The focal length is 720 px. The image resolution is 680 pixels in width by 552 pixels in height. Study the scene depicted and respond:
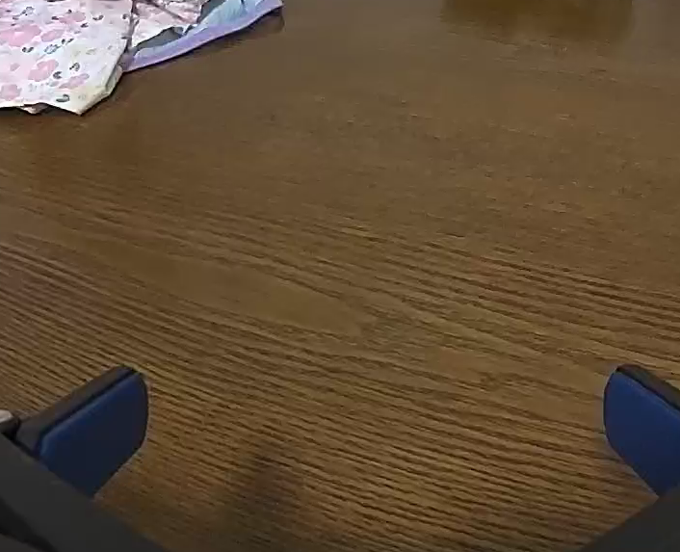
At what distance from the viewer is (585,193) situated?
30.4 centimetres

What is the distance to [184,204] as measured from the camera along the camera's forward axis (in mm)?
325

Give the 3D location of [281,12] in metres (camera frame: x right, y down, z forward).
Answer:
(-0.042, -0.181, 0.474)

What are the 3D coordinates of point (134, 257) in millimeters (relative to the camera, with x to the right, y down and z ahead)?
(-88, -7, 301)

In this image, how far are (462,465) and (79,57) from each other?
337 millimetres

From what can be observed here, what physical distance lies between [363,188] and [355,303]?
0.071m

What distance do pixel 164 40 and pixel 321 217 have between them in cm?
21.8

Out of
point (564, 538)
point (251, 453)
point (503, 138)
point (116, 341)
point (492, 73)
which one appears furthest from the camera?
point (492, 73)

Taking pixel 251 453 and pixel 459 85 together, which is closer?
pixel 251 453

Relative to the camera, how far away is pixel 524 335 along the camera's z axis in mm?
250

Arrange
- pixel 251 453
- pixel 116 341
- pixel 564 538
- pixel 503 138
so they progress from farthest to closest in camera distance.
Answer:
1. pixel 503 138
2. pixel 116 341
3. pixel 251 453
4. pixel 564 538

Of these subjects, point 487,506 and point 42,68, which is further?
point 42,68

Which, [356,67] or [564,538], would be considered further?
[356,67]

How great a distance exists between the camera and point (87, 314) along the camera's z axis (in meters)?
0.279

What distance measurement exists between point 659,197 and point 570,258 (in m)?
0.062

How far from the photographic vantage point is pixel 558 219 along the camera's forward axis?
0.293 metres

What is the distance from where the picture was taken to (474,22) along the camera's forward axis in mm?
439

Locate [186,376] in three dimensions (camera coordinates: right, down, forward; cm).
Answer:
(-5.5, 3.6, 25.2)

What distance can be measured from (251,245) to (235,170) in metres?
0.056

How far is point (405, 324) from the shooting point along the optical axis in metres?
0.261

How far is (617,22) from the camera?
1.403 feet

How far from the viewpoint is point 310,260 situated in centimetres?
29.0

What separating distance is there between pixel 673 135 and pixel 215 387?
0.822ft
